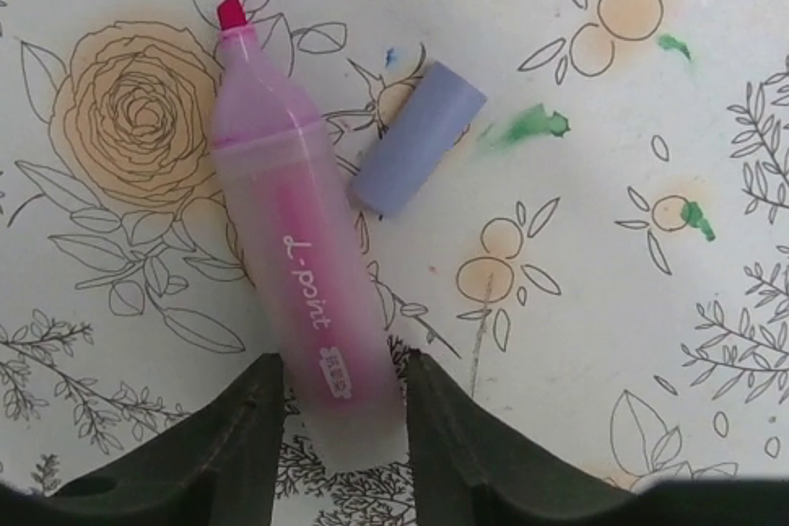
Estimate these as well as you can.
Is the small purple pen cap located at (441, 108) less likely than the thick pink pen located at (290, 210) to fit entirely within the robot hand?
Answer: no
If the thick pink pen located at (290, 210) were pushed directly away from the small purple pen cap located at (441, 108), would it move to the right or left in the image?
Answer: left
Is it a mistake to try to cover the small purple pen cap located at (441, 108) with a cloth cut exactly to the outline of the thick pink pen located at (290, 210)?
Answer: no
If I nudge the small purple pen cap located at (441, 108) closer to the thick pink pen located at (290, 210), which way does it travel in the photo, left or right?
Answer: left
